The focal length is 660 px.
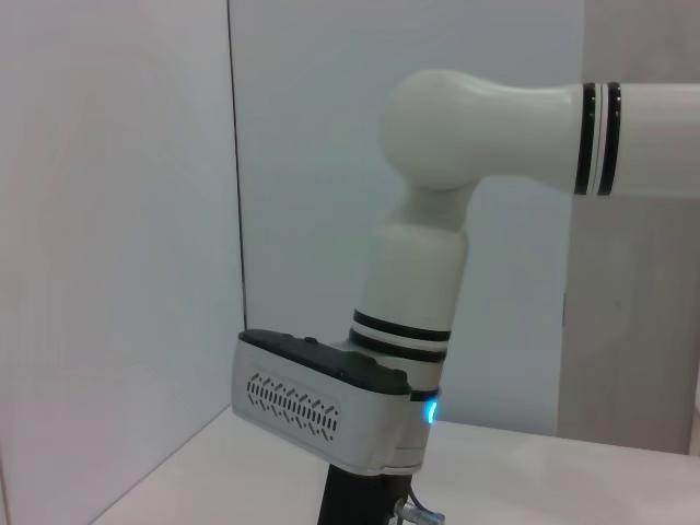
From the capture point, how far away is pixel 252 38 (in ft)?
2.54

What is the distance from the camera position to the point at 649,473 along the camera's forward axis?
685mm

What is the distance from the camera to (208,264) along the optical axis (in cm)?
76.8

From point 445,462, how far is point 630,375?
3.127ft

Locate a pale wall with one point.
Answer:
(108, 219)

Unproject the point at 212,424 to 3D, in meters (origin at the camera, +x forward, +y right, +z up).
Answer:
(0.800, -0.155, -0.191)

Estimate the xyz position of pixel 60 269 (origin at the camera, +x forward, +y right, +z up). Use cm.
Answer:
(54.8, -22.9, -0.3)

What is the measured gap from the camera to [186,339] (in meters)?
0.74

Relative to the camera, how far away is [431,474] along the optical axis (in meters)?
0.69

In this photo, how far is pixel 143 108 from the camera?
2.095ft

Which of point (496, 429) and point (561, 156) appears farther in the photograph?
point (496, 429)

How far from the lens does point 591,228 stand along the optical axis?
1.44 m

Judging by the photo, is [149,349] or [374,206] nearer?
[149,349]

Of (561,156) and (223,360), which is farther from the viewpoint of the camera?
(223,360)

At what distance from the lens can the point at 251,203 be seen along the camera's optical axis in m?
0.82

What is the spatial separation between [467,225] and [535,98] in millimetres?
431

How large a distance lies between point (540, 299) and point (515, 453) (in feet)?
0.57

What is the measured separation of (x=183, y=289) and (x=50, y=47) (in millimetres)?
283
